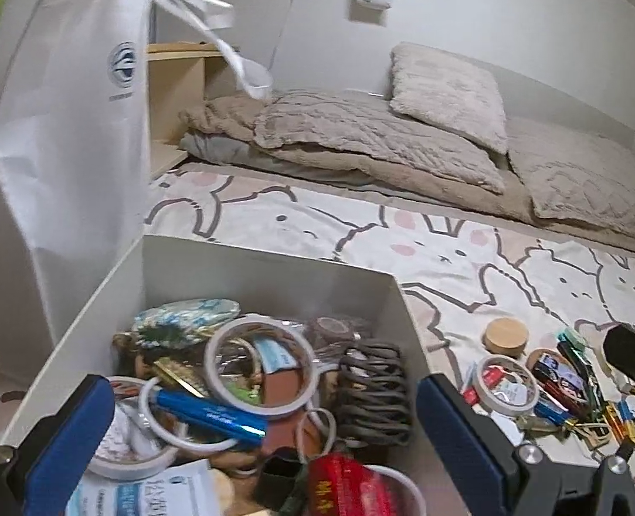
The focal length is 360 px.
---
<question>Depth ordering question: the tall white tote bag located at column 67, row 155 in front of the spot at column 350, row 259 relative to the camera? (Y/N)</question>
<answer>Y</answer>
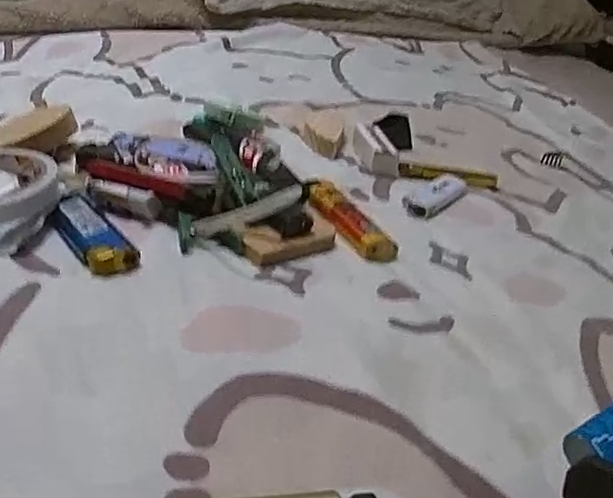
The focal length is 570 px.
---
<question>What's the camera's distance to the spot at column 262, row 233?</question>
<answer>11 inches</answer>
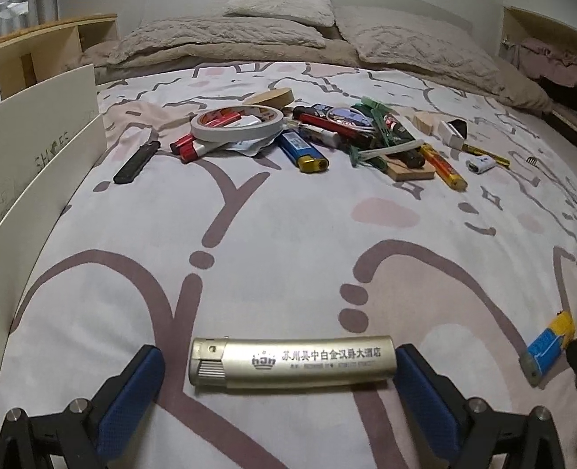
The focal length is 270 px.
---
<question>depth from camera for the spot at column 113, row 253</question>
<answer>6 inches</answer>
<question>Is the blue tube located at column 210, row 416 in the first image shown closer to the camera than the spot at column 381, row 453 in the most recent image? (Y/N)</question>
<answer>N</answer>
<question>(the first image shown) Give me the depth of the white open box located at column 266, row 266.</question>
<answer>14 inches</answer>
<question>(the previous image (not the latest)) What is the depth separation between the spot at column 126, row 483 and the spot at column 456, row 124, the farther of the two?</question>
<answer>17 inches</answer>
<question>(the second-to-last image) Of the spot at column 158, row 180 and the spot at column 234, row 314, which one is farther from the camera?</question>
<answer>The spot at column 158, row 180</answer>
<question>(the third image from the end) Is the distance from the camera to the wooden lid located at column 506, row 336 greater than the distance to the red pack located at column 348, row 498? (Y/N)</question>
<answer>Y</answer>
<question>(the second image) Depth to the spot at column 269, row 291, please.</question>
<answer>10 inches</answer>
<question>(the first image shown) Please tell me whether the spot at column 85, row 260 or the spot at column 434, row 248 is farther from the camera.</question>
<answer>The spot at column 434, row 248</answer>
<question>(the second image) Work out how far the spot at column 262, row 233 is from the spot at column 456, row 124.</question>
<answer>14 inches</answer>
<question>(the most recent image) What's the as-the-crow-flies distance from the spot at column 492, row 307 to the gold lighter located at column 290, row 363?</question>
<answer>5 inches</answer>
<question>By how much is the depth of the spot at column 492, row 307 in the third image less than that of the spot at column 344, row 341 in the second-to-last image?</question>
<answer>4 inches</answer>
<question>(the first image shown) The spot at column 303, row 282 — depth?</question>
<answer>14 inches</answer>
